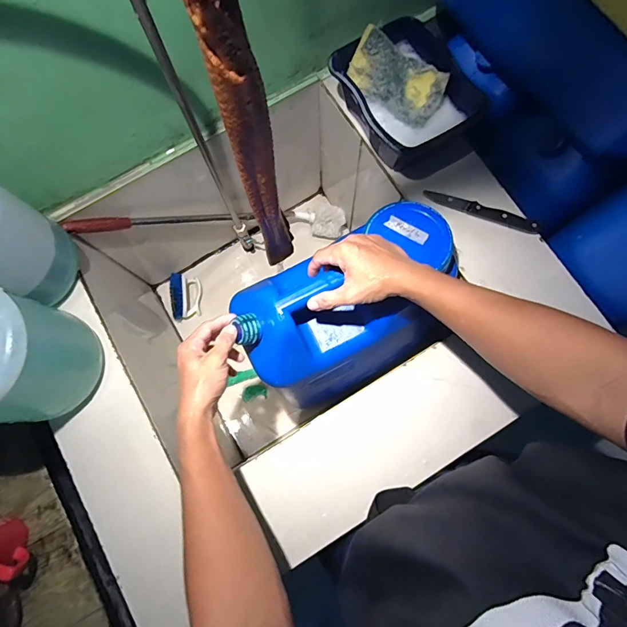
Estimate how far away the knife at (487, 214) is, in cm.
60.0
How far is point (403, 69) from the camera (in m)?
0.58
